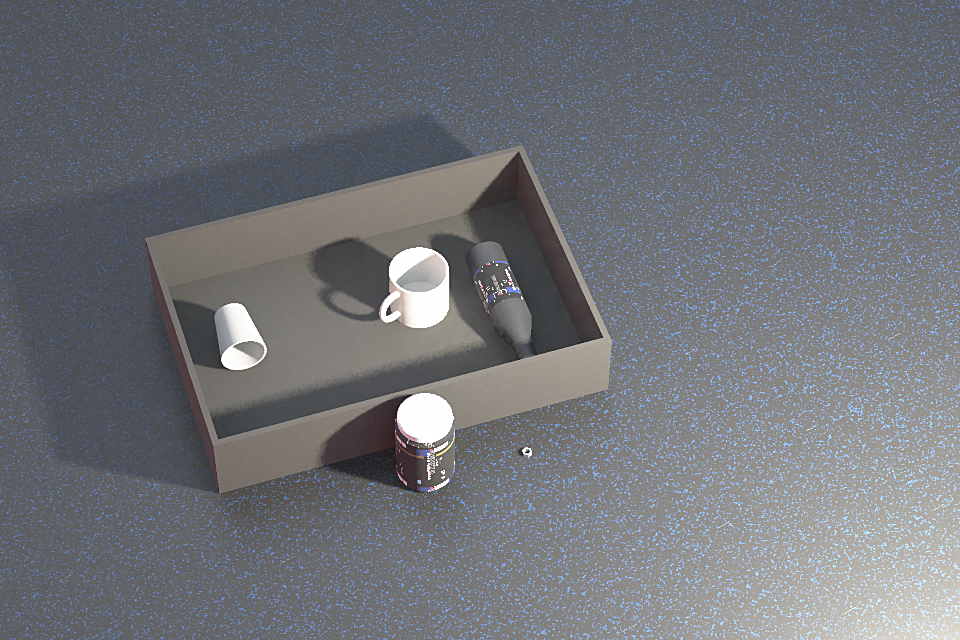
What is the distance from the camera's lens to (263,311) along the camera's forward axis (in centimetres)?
393.6

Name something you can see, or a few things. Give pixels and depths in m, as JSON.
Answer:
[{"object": "mug", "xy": [417, 288], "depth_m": 3.961}, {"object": "bottle", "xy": [501, 297], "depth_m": 3.881}]

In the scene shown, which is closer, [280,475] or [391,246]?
[280,475]

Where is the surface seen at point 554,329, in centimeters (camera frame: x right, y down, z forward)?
(11.3, 1.4, 391.9)

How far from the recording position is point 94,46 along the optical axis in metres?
4.275

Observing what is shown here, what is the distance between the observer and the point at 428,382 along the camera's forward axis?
12.654 feet

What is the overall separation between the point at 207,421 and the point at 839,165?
1.138m

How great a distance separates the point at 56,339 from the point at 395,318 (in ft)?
1.688

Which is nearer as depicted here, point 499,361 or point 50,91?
point 499,361

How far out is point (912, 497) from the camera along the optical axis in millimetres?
3741

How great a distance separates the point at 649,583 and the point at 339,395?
0.554 m

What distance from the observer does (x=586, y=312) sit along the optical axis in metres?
3.825

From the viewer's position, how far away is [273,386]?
12.632 ft

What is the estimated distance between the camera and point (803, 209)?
4072 mm

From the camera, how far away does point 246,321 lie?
3.850 metres

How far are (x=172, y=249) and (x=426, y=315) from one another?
0.397 meters

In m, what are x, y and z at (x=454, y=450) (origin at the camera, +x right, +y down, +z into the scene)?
(-0.037, 0.188, 3.714)

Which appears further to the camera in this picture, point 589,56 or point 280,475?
point 589,56
